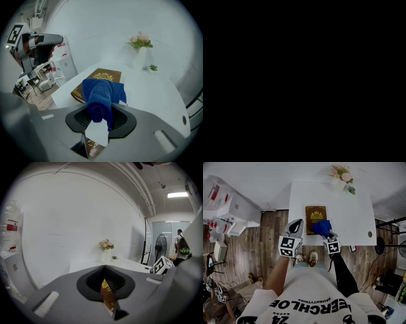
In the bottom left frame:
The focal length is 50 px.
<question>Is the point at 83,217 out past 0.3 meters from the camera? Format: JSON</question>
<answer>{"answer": true}</answer>
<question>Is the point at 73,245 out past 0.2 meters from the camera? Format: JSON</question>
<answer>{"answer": true}</answer>
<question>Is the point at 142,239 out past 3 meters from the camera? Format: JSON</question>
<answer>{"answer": false}</answer>
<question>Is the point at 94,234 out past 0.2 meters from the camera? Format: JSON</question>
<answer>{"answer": true}</answer>
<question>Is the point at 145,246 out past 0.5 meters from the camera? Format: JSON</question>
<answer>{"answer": true}</answer>
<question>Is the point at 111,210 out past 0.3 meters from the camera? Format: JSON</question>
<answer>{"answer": true}</answer>
